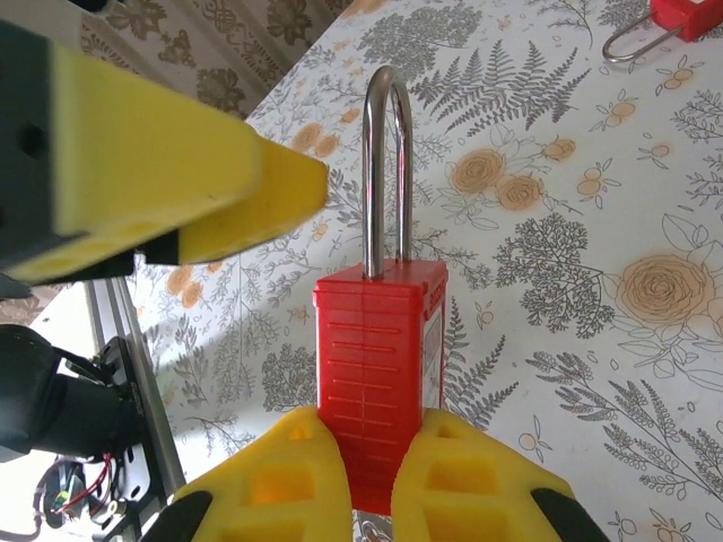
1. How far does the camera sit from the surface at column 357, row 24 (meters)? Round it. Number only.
0.53
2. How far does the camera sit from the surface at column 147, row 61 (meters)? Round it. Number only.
0.55
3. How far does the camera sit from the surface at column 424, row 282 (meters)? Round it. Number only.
0.08
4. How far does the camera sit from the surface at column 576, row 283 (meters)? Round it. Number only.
0.25
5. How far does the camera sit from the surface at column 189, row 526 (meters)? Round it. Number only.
0.06
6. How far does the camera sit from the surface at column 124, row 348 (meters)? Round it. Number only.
0.46
